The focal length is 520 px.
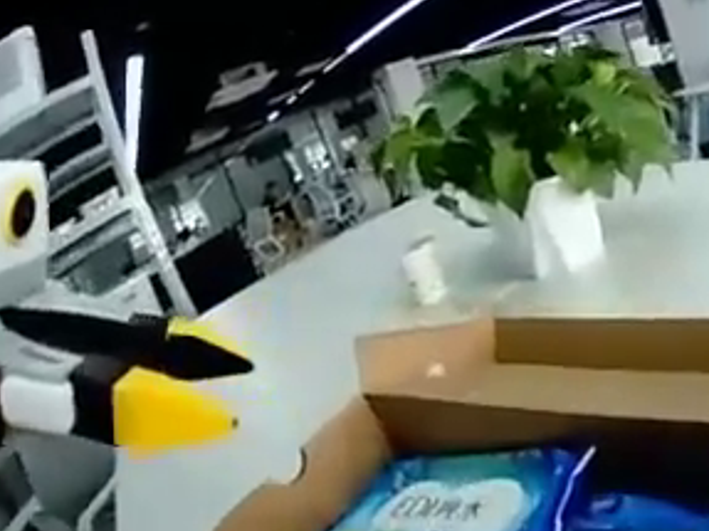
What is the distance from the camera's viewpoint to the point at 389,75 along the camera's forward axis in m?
5.96

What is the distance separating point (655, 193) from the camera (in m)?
0.80

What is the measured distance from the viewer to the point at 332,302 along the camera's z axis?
0.99 meters

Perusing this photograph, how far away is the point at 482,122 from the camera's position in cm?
54.8

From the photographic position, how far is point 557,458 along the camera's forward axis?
22.2 centimetres

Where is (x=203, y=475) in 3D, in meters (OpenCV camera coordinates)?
(-0.184, 0.227, 0.546)

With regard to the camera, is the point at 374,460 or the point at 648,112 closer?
the point at 374,460

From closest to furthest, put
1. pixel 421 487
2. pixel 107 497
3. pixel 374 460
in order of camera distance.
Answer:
pixel 421 487, pixel 374 460, pixel 107 497

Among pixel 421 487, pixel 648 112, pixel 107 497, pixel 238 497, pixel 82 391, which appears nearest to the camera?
pixel 82 391

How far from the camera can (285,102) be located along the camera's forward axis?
6.22m

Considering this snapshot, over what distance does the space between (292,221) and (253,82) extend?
1.74 meters

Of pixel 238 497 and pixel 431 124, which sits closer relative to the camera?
pixel 238 497

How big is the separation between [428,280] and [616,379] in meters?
0.43

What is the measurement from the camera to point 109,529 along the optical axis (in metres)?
0.96

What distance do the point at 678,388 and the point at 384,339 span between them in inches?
7.96

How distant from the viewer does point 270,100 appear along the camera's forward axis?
618.0 cm

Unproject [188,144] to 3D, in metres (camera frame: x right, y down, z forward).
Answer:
(-2.090, -1.483, 6.086)

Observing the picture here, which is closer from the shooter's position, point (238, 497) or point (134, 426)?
point (134, 426)

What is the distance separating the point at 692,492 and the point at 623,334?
187 mm

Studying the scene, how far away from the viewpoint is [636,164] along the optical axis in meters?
0.57

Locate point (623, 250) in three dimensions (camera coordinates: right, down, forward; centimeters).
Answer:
(34.7, -2.5, 61.4)

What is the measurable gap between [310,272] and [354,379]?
0.78 m

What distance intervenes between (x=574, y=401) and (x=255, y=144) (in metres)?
6.41
